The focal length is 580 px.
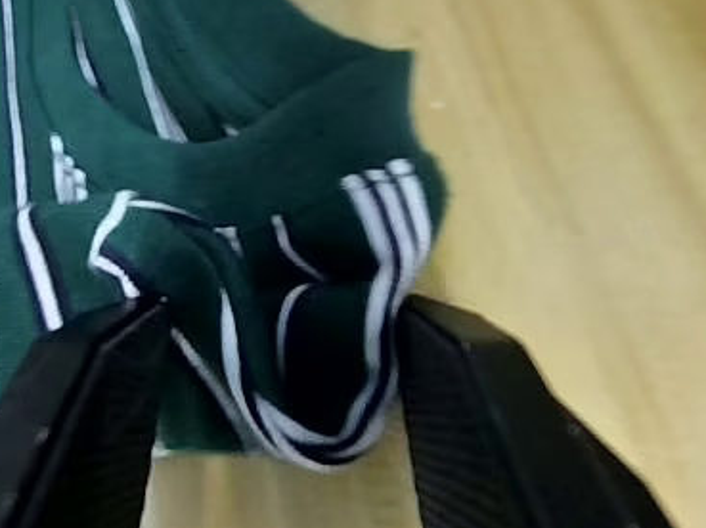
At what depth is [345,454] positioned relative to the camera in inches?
4.04

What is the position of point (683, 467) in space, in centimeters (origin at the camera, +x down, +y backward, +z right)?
(3.6, -11.3, 5.8)

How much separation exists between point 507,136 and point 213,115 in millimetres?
69

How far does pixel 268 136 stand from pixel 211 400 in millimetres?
55

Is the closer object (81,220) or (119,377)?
(119,377)

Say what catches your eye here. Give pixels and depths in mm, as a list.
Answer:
- T-shirt [301, 282]: 114 mm

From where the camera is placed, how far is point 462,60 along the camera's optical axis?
0.444 feet

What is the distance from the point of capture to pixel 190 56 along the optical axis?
0.140 m

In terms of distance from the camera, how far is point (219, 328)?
0.096m

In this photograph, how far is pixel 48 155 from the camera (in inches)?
6.07

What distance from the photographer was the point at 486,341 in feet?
0.251

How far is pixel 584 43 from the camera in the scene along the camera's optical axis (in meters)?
0.130

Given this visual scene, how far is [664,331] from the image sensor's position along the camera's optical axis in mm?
117

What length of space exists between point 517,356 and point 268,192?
62 millimetres

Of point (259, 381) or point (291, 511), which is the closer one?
point (259, 381)

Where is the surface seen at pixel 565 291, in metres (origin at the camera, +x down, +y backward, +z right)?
(0.005, -0.121, 0.041)

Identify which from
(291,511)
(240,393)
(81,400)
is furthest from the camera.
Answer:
(291,511)

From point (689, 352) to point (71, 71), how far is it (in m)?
0.160
